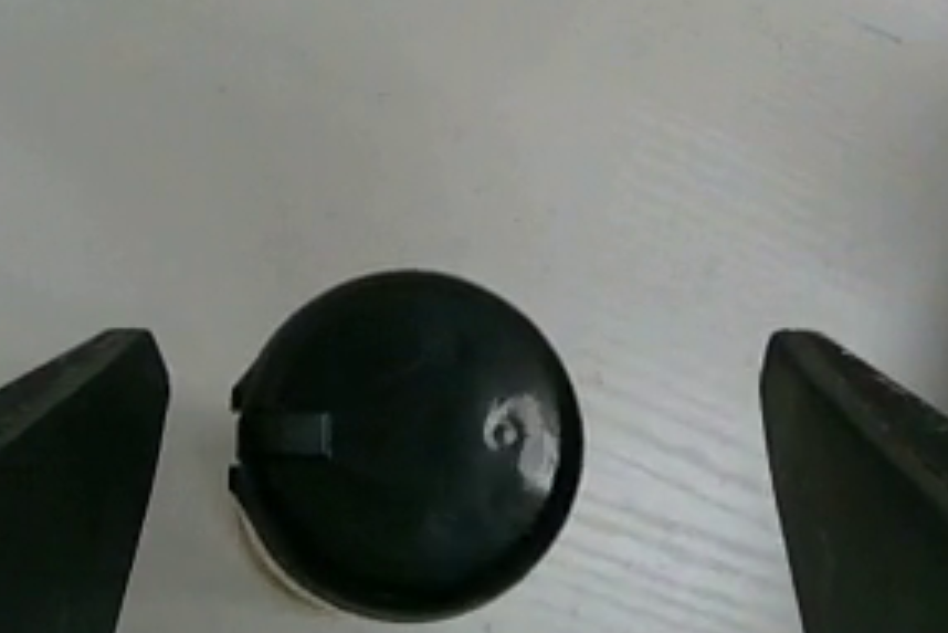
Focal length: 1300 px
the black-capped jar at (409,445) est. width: 4 cm
